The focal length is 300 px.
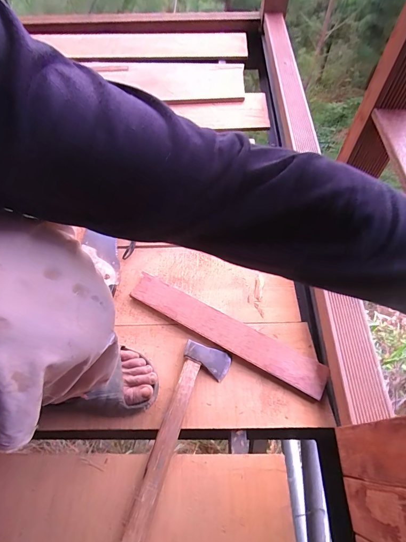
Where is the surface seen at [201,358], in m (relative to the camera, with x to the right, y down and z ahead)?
(-0.003, 0.163, 0.564)

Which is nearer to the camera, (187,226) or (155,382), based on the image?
(187,226)

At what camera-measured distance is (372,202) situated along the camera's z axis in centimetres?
20.7

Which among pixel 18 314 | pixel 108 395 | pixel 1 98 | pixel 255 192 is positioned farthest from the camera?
pixel 108 395

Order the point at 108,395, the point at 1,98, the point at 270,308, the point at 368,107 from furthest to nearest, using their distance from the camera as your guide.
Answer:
the point at 270,308, the point at 108,395, the point at 368,107, the point at 1,98

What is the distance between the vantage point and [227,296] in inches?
25.47

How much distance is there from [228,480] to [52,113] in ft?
1.758

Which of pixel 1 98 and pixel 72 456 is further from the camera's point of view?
pixel 72 456

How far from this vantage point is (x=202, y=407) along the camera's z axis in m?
0.536

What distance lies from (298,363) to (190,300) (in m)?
0.240

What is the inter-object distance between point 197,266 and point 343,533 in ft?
1.877

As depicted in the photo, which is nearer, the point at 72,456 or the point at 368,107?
the point at 368,107

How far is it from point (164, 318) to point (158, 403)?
0.530ft

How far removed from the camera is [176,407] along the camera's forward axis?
51.9 centimetres

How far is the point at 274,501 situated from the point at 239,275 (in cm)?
40.2

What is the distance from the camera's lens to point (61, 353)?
0.196 meters

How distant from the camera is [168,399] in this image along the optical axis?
539mm

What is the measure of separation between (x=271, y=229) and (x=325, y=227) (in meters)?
0.037

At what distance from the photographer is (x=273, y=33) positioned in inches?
43.02

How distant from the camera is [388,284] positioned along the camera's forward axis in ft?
0.721

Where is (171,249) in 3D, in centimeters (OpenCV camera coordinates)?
(-7.4, -5.0, 71.8)

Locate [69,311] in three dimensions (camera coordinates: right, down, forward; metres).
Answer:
(-0.087, 0.027, 0.197)

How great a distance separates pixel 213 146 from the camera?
0.625ft
